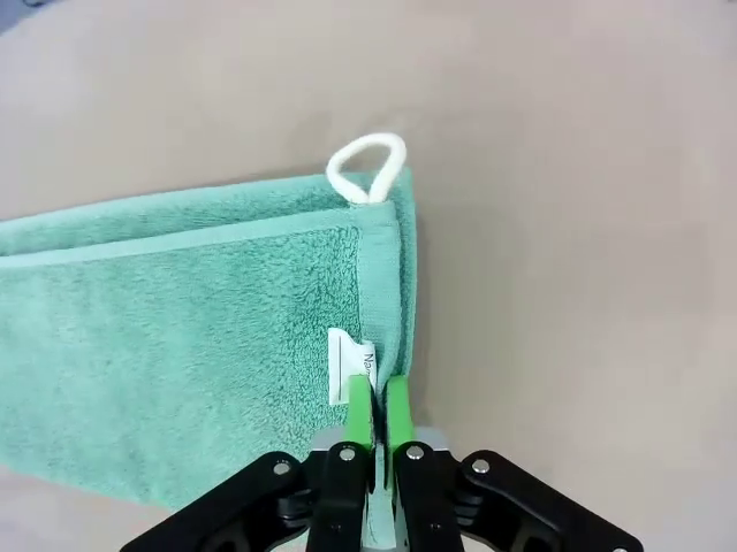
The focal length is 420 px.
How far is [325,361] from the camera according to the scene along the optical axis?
0.18m

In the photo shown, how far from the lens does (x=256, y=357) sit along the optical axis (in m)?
0.19

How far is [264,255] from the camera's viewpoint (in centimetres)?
17.6

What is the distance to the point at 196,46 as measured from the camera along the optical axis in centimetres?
17.3

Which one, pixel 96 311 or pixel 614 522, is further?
pixel 614 522

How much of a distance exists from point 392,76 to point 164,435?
0.22 meters

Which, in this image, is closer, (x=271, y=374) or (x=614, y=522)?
(x=271, y=374)

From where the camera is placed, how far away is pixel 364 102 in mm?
176

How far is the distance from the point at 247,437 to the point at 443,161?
16.3 cm

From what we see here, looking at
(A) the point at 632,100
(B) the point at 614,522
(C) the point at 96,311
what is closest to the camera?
(A) the point at 632,100

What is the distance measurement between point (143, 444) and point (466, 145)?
0.23 meters

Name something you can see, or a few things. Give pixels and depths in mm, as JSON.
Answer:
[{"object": "towel", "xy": [174, 323], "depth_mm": 187}]

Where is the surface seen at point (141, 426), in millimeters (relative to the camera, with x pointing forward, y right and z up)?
(200, -128, -80)

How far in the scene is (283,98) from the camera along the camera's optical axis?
0.582ft

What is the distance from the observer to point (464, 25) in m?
0.17

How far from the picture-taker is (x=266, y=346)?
7.28 inches

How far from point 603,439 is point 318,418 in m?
0.16

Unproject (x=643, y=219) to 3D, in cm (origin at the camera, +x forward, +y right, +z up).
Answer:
(17.9, 13.8, 3.2)
